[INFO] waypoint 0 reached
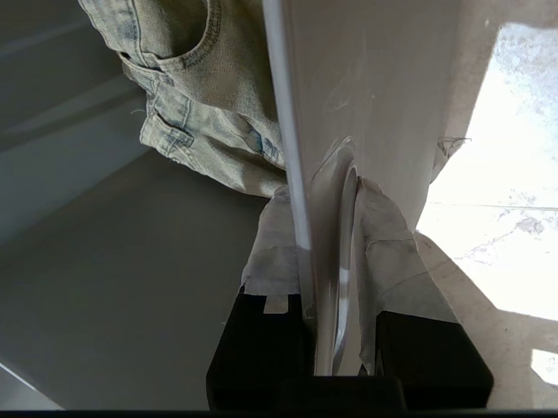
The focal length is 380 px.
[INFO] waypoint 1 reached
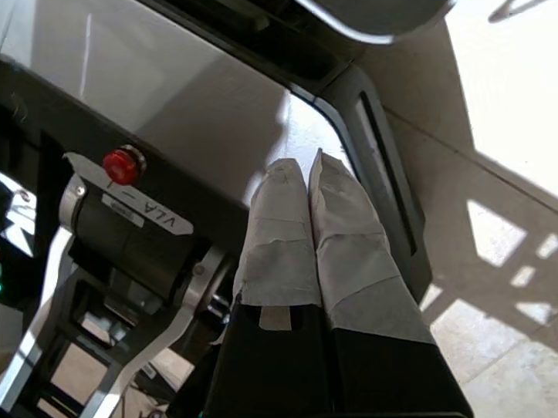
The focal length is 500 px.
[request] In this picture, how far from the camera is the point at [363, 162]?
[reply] Relative to the camera, the point at [363, 162] sits at a depth of 28.8 centimetres.
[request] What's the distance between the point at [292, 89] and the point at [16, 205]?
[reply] The point at [16, 205] lies at a distance from the point at [292, 89] of about 38.3 centimetres.
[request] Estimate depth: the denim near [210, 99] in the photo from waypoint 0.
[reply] As far as I can tell, the denim near [210, 99] in the photo from waypoint 0 is 27.1 centimetres from the camera.
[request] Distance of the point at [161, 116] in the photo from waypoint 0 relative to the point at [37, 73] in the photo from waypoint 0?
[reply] The point at [37, 73] in the photo from waypoint 0 and the point at [161, 116] in the photo from waypoint 0 are 10.9 centimetres apart.
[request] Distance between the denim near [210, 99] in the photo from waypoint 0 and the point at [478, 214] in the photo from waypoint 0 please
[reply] The segment joining the denim near [210, 99] in the photo from waypoint 0 and the point at [478, 214] in the photo from waypoint 0 has a length of 30.4 centimetres.
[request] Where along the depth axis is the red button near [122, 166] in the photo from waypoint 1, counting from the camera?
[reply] The camera is separated from the red button near [122, 166] in the photo from waypoint 1 by 34.0 centimetres.
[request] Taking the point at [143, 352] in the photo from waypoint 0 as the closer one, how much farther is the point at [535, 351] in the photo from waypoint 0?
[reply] The range offset of the point at [535, 351] in the photo from waypoint 0 beyond the point at [143, 352] in the photo from waypoint 0 is 18.2 centimetres.
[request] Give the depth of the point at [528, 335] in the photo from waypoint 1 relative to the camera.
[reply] From where the picture was taken, the point at [528, 335] in the photo from waypoint 1 is about 59.3 centimetres away.
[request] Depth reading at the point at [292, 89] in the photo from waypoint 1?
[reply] The estimated depth of the point at [292, 89] in the photo from waypoint 1 from the camera is 26.1 centimetres.
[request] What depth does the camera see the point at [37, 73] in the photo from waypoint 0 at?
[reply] The camera sees the point at [37, 73] in the photo from waypoint 0 at a depth of 32.5 centimetres.
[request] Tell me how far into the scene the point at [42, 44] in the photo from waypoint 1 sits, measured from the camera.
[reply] In camera coordinates, the point at [42, 44] in the photo from waypoint 1 has a depth of 32.1 centimetres.
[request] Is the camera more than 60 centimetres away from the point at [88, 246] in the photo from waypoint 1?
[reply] No.
